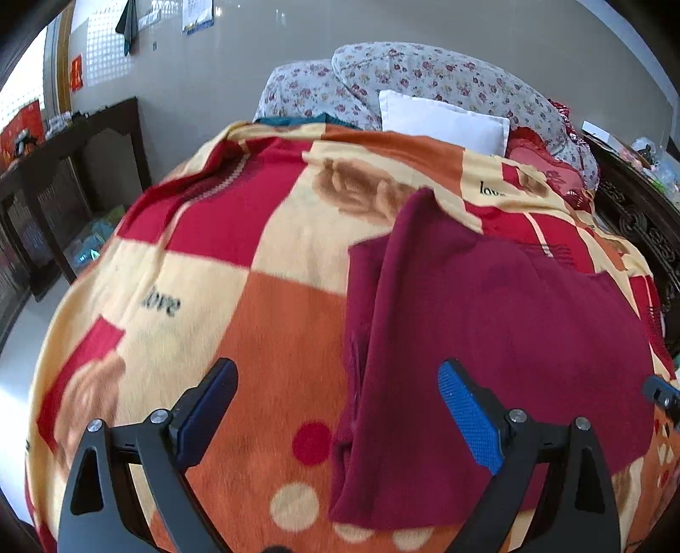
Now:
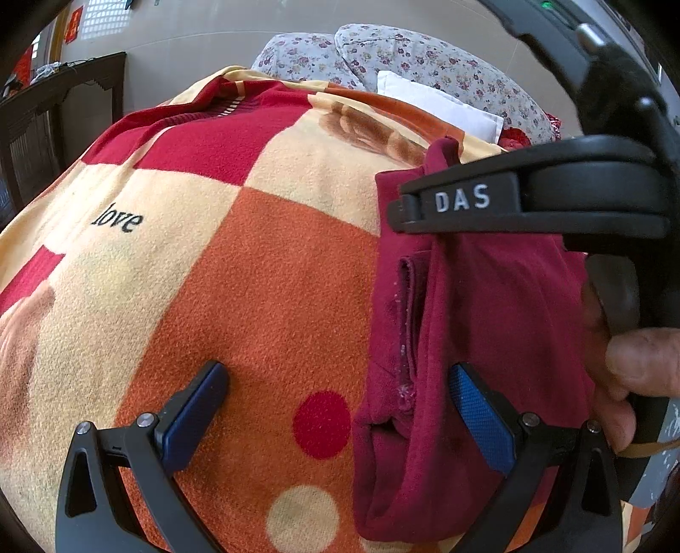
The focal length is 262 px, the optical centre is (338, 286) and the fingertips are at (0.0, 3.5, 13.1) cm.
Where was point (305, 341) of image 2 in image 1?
[300, 387]
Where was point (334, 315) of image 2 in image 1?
[321, 368]
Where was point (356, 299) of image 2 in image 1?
[337, 354]
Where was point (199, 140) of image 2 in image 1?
[213, 222]
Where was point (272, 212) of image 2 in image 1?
[274, 291]
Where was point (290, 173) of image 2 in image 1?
[285, 255]
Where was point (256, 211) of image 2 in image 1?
[262, 292]
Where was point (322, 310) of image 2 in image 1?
[312, 365]
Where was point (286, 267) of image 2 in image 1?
[286, 336]
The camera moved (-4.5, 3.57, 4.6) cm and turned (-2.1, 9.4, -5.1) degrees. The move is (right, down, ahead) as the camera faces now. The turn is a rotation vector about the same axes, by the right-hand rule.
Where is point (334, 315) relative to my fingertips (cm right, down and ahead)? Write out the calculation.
Same point in image 1: (321, 368)
Lens distortion: small
Without the rotation = (321, 368) rotated by (2.1, -9.4, 5.1) degrees = (270, 356)
Parallax in x = 270 - 334 = -64 px
Pixels from centre = 270 - 338 = -68 px
Depth = (focal length * move right - pixels from centre * move ahead) / parallax = (262 * (-4.5) - (-68) * 4.6) / (-64) = (-1179 - (-312.8)) / (-64) = -866.2 / (-64) = 13.5 cm
Right of the camera = (x - centre x) * depth / focal length = (334 - 338) * 13.5 / 262 = -0.2 cm
Down from the camera = (y - centre y) * depth / focal length = (315 - 286) * 13.5 / 262 = 1.5 cm
Offset = (right, down, depth) - fingertips = (-0.2, 1.5, 13.5) - (0.0, 3.5, 13.1) = (-0.2, -2.0, 0.4) cm
Between the fingers? maybe
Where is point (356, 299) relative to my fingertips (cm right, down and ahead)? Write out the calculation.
Same point in image 1: (337, 354)
Lens distortion: small
Without the rotation = (337, 354) rotated by (2.1, -9.4, 5.1) degrees = (288, 343)
Parallax in x = 288 - 356 = -68 px
Pixels from centre = 288 - 338 = -50 px
Depth = (focal length * move right - pixels from centre * move ahead) / parallax = (262 * (-4.5) - (-50) * 4.6) / (-68) = (-1179 - (-230)) / (-68) = -949 / (-68) = 14.0 cm
Right of the camera = (x - centre x) * depth / focal length = (356 - 338) * 14.0 / 262 = 1.0 cm
Down from the camera = (y - centre y) * depth / focal length = (299 - 286) * 14.0 / 262 = 0.7 cm
Offset = (right, down, depth) - fingertips = (1.0, 0.7, 14.0) - (0.0, 3.5, 13.1) = (1.0, -2.8, 0.9) cm
Between the fingers? no
